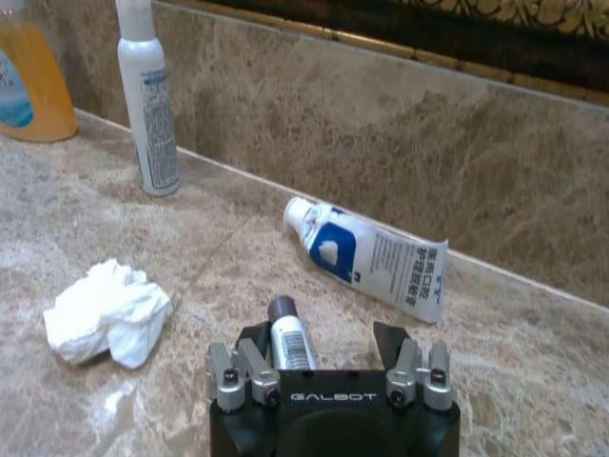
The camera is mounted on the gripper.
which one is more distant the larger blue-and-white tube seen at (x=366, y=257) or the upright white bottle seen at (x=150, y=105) upright white bottle
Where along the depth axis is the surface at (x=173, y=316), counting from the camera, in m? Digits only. 0.226
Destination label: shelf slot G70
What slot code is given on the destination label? Slot G70
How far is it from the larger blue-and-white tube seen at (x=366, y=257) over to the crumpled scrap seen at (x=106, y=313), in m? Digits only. 0.181
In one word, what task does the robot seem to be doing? Tidying
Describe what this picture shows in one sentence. A black robot gripper reaches over a brown marbled countertop with a few toiletry containers and a crumpled white tissue on it.
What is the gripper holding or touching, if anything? Nothing clearly; a small dark-capped tube lies between its fingers
